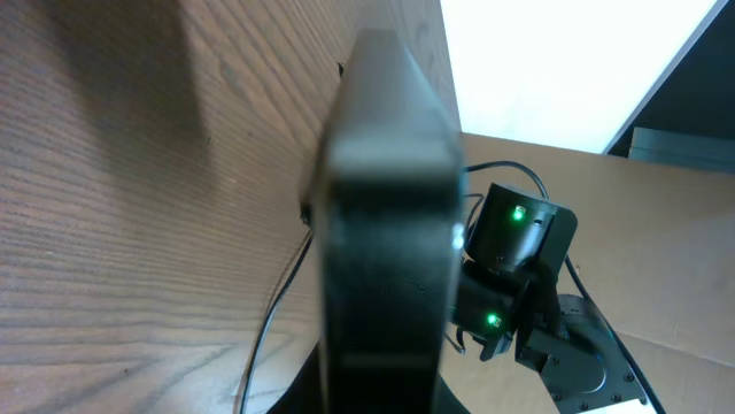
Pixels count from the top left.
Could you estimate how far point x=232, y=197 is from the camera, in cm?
Close to 27.1 cm.
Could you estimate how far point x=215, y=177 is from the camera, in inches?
Somewhere near 9.9 in.
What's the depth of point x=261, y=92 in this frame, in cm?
27.1 cm from the camera.
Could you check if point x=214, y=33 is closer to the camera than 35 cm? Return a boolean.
true
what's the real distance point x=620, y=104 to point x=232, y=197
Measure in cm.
It's about 77.4 cm.
